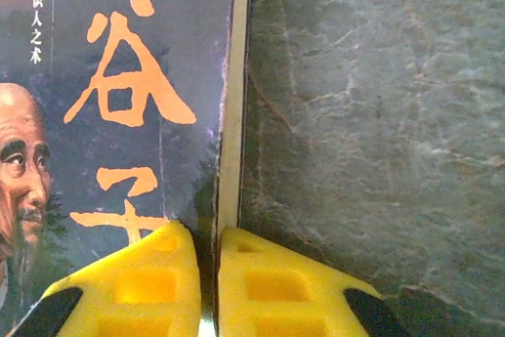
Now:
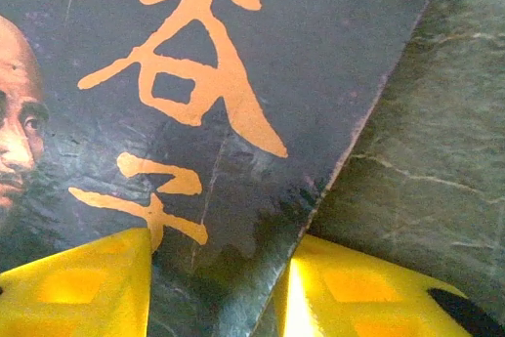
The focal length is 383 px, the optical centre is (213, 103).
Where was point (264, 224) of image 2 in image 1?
moved
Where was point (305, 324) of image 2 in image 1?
on the gripper
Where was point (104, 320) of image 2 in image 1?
on the gripper
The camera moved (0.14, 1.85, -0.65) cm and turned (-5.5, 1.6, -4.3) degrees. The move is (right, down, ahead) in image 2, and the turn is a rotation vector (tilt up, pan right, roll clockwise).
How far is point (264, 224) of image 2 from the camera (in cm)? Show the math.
In image 1: it moved, so can't triangulate
Estimated depth ≈ 8.2 cm
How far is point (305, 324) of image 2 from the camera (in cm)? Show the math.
In image 1: it moves with the camera, so can't triangulate
Estimated depth ≈ 6.5 cm
